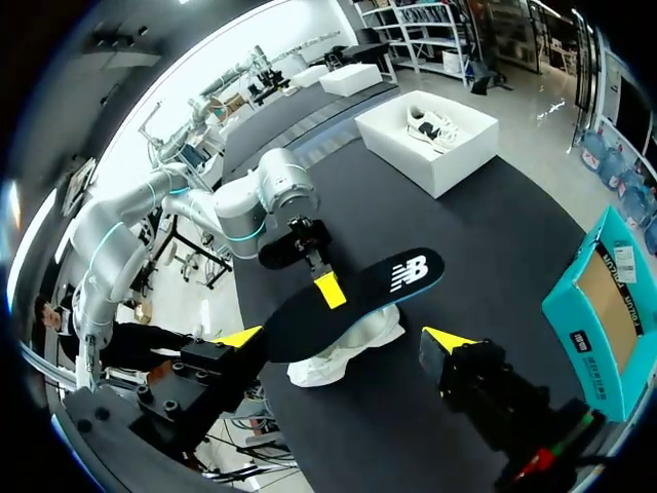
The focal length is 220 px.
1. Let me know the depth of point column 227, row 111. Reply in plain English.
From the lens, point column 227, row 111 is about 301.9 centimetres away.
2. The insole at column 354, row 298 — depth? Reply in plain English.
The range from the camera to the insole at column 354, row 298 is 25.3 centimetres.
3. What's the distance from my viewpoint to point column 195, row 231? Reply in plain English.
The image puts point column 195, row 231 at a depth of 261.7 centimetres.
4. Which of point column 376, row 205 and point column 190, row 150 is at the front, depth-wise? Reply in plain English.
In this photo, of point column 376, row 205 and point column 190, row 150, the one closer to the camera is point column 376, row 205.
